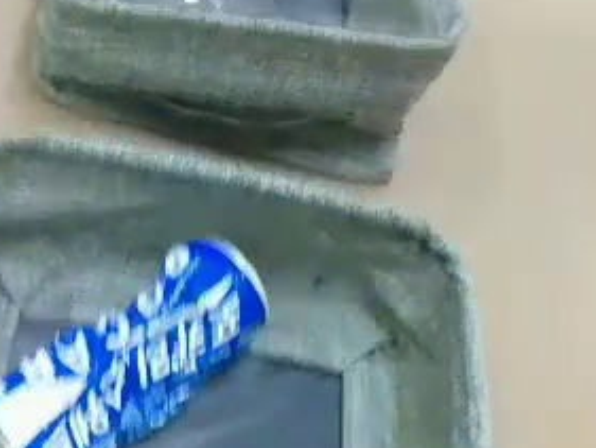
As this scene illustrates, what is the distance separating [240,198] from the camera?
32.4cm

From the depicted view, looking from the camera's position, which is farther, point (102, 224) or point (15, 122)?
point (15, 122)

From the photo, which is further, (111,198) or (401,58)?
(401,58)

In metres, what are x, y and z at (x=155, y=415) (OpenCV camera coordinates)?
(-0.060, 0.080, 0.310)

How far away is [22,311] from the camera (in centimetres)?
33.6

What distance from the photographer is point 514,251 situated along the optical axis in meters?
0.468

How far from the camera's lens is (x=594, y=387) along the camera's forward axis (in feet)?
1.417

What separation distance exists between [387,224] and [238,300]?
7.3 centimetres

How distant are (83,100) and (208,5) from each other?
0.127 metres

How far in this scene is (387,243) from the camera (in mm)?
345

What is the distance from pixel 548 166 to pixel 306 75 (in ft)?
0.746

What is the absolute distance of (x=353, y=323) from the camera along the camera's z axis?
37.8 cm

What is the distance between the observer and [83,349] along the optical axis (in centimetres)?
29.5

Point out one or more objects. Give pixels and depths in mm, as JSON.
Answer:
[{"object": "basket", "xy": [410, 404], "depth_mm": 359}]

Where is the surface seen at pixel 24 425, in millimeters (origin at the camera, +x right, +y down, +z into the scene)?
(-101, 74, 264)

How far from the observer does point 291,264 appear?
1.211ft

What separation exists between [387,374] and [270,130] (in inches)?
6.01

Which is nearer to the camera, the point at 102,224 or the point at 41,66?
the point at 102,224
